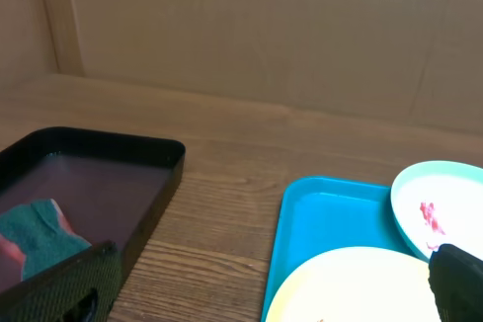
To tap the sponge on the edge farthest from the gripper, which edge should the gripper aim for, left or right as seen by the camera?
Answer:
Left.
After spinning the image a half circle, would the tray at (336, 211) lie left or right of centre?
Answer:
Left.
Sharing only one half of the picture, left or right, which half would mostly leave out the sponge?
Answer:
Right.
